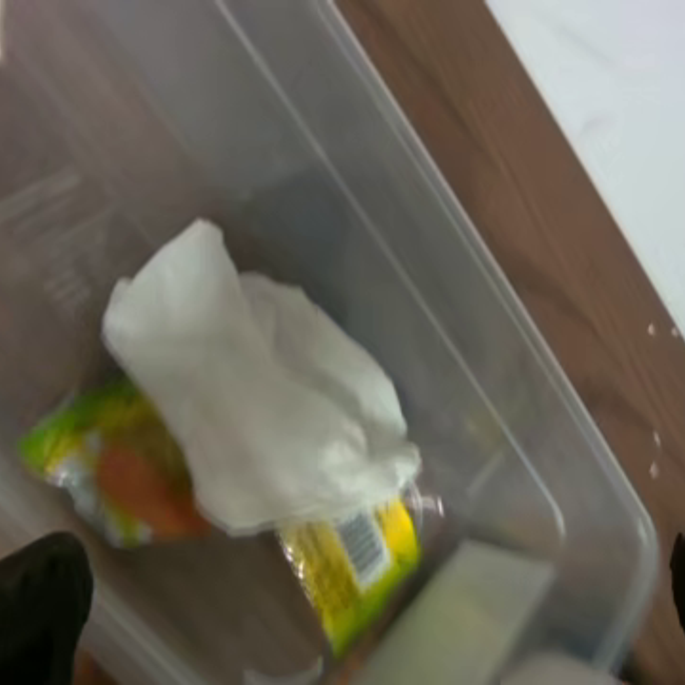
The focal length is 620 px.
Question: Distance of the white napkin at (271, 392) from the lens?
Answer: 20.1 centimeters, roughly.

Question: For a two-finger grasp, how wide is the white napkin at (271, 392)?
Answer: The white napkin at (271, 392): about 6.7 centimeters.

